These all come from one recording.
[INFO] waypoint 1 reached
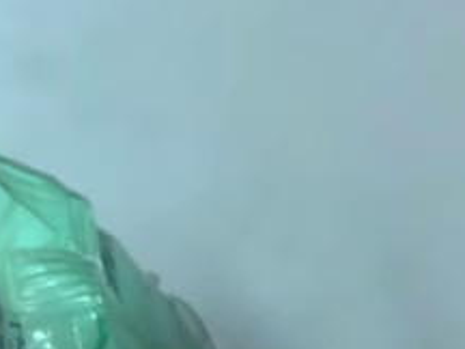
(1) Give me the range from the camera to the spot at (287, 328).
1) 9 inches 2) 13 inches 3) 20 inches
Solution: 2) 13 inches
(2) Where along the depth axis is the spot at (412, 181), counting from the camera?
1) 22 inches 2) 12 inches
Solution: 2) 12 inches
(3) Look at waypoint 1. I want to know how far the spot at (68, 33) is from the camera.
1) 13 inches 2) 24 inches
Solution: 1) 13 inches
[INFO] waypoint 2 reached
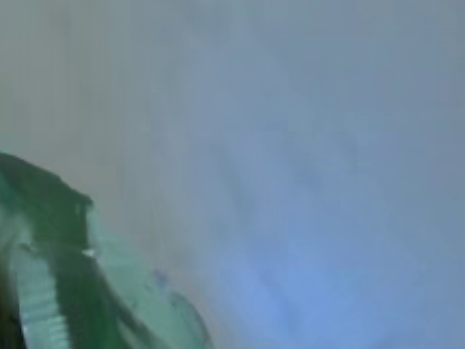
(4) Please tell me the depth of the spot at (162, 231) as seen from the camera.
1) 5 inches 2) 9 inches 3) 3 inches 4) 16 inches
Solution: 2) 9 inches
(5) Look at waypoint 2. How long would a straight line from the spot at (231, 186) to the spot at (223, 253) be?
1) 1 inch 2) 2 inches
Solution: 1) 1 inch
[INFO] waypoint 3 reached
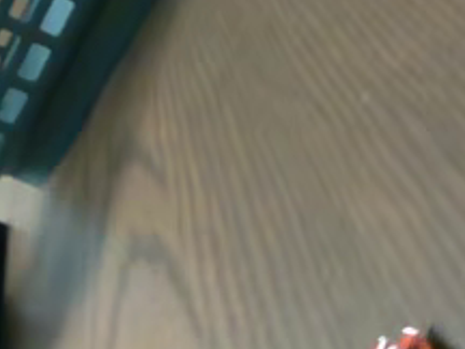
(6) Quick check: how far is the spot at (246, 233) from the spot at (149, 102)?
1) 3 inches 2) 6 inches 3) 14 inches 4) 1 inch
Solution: 2) 6 inches
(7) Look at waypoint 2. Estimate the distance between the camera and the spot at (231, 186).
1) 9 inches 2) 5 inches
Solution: 1) 9 inches
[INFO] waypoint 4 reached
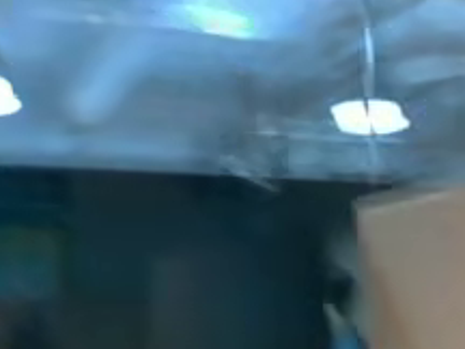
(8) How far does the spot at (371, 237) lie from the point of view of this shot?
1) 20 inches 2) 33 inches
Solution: 2) 33 inches
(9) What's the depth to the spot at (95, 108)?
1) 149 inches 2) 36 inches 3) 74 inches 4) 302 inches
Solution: 2) 36 inches
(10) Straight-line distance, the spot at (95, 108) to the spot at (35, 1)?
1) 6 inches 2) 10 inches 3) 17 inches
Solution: 1) 6 inches
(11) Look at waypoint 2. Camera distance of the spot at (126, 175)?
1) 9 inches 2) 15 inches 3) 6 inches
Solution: 1) 9 inches
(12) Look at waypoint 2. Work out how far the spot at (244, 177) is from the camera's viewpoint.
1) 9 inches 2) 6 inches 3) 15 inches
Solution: 1) 9 inches
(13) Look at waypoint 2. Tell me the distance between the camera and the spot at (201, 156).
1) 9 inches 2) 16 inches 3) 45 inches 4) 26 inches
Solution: 1) 9 inches
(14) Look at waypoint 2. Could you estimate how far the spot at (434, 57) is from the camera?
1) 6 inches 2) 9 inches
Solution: 2) 9 inches
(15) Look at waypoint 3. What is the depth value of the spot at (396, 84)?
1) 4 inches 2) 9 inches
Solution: 2) 9 inches
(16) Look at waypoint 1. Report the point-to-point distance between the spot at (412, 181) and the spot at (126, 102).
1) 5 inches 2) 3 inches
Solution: 1) 5 inches
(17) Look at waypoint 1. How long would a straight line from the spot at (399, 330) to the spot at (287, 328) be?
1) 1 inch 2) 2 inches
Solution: 2) 2 inches
